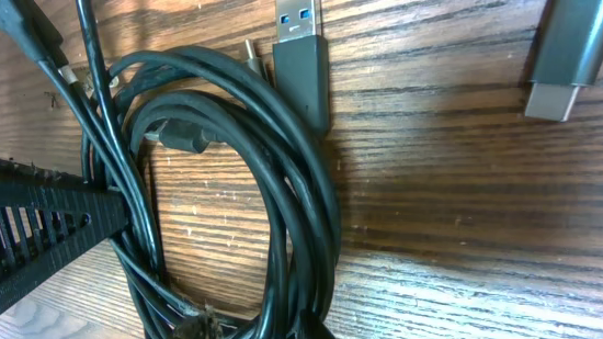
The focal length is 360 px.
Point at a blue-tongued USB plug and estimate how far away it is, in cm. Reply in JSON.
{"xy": [297, 49], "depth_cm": 10.1}
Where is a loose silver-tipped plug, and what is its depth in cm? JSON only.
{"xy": [557, 67], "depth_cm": 7.4}
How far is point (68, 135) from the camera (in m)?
0.178
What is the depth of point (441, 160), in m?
0.093
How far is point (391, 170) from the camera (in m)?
0.101
